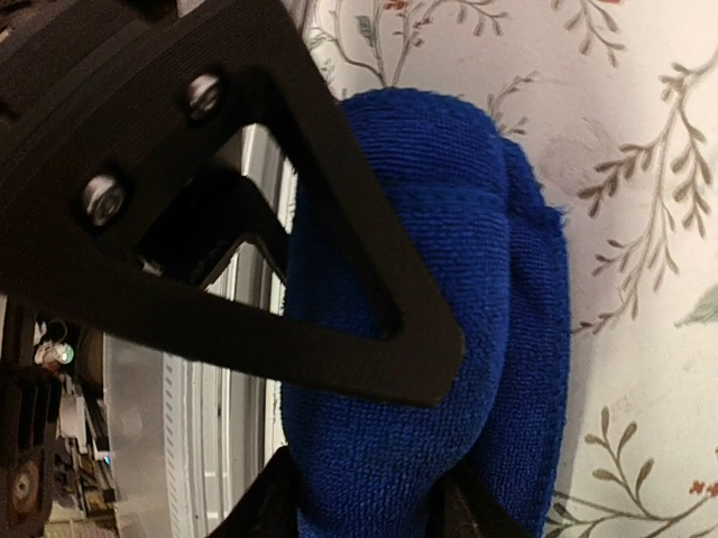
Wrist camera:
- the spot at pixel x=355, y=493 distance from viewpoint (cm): 6.9
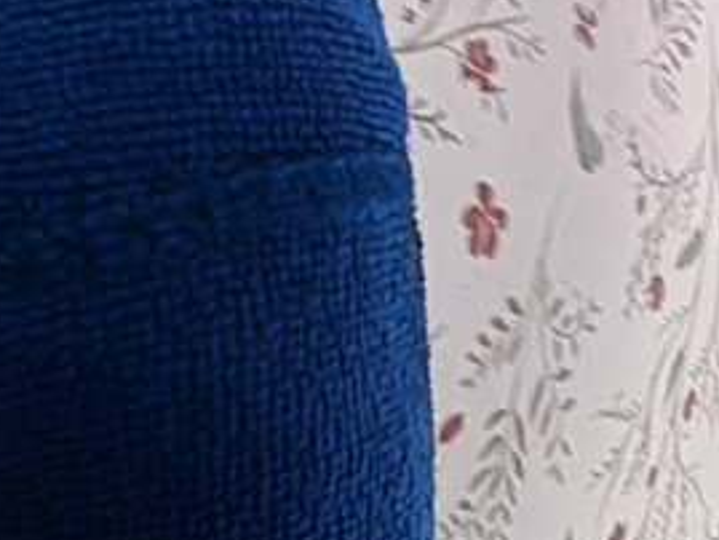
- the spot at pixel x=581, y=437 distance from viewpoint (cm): 25.3
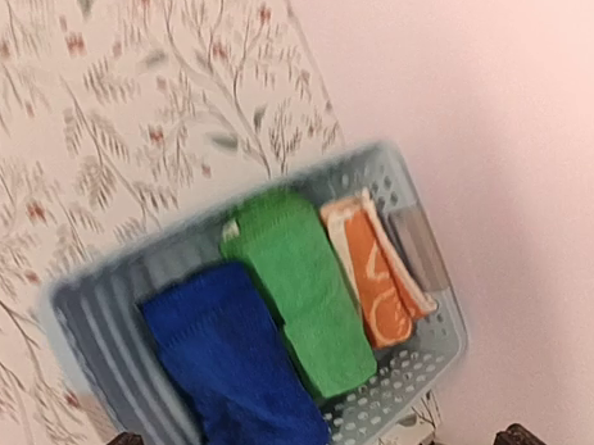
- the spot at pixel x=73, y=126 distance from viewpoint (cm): 30.2
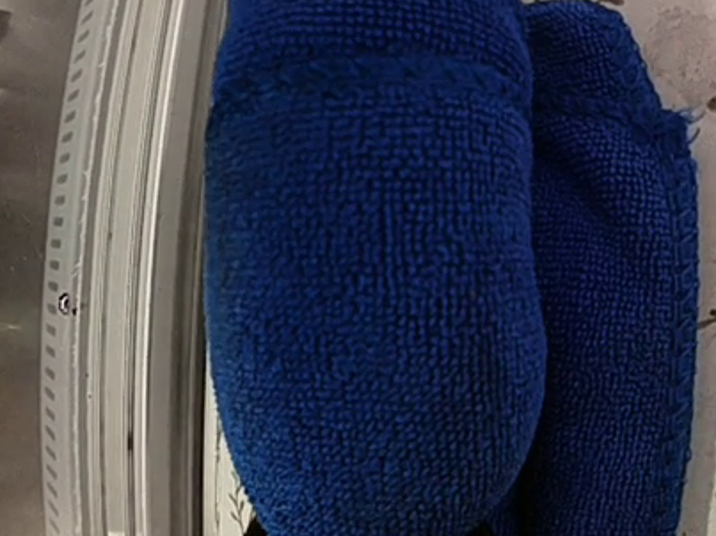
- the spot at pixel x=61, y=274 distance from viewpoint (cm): 27.4
